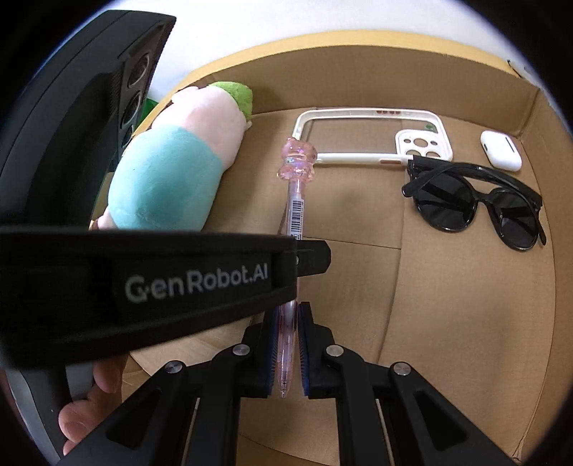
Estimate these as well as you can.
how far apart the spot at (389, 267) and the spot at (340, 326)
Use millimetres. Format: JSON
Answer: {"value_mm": 52}
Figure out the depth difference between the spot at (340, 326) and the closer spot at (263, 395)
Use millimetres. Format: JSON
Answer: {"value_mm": 71}
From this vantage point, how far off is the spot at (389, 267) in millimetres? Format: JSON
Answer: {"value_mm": 142}
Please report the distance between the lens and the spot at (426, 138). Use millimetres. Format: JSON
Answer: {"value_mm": 162}
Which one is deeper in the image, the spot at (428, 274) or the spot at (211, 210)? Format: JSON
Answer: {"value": "spot at (211, 210)"}
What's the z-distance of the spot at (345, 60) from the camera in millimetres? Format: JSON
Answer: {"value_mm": 166}
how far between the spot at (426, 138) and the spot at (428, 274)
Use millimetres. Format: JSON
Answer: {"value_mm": 129}
